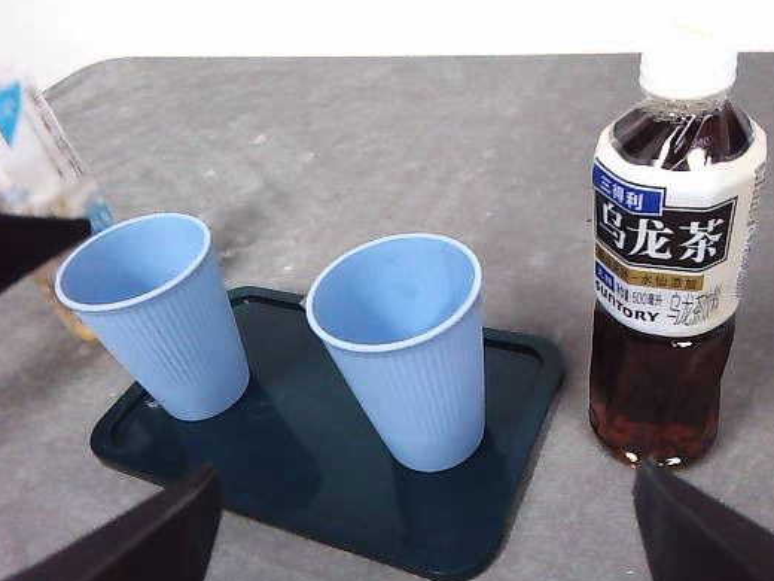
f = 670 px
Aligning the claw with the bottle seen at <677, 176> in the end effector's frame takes 81 millimetres to the right and 38 millimetres up.
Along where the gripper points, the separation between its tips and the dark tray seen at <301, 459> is 221 millimetres.
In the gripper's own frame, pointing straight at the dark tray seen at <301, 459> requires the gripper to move down.
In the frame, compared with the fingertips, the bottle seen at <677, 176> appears higher.
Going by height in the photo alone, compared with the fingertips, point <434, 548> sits lower.
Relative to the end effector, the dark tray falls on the left.
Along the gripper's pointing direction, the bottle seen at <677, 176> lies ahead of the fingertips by 118 millimetres.
